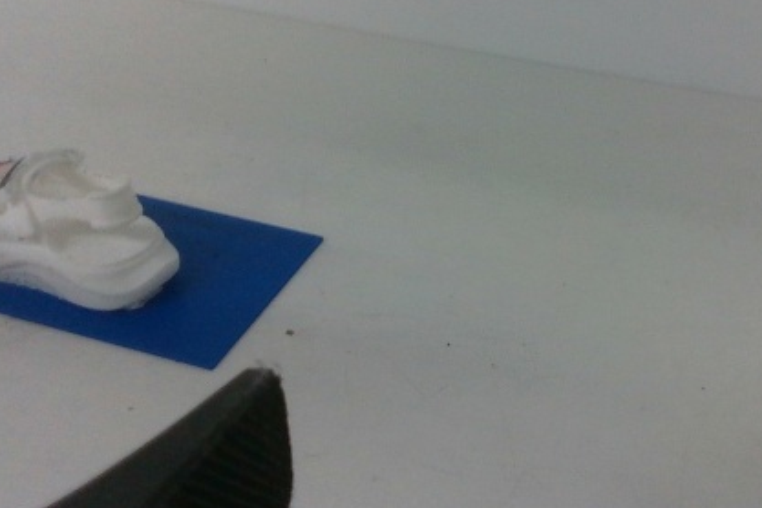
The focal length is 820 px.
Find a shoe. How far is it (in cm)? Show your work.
Location: (39, 231)
Endpoints: (36, 289), (72, 151)
Apparent size = sqrt((72 - 36)^2 + (289 - 151)^2) = 143 px
True size ≈ 6.2 cm
Depth = focal length * true size / apparent size = 820 * 6.2 / 143 = 35.6 cm
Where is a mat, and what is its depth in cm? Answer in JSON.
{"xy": [234, 278], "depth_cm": 37.7}
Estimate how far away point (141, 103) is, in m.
0.520
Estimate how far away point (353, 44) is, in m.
0.640
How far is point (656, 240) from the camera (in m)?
0.440
